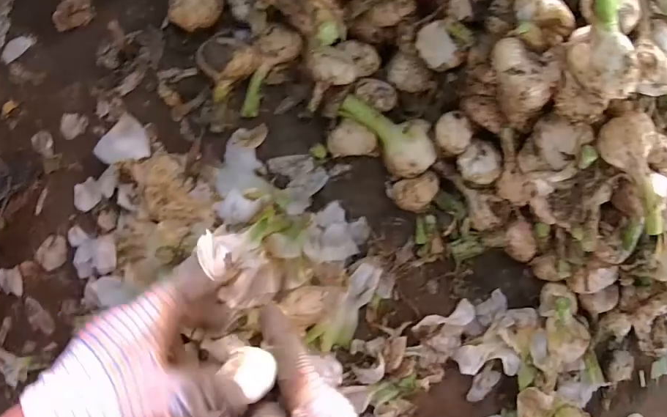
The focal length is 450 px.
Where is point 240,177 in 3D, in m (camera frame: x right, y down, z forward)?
(-0.089, -0.031, 0.431)

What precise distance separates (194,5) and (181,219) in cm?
20.6

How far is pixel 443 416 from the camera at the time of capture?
522 mm

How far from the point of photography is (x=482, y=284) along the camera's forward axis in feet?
1.667

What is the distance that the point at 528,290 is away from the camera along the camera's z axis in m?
0.522

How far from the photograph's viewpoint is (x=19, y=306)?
0.421 metres

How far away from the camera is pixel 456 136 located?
1.362ft

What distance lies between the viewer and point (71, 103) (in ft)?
1.309

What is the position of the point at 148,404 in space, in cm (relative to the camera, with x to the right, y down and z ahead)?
(-10.1, 10.6, 21.5)

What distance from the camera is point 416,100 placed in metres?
0.461

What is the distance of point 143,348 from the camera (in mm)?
229

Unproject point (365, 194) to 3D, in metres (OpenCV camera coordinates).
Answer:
(0.034, -0.015, 0.475)

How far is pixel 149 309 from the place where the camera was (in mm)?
247
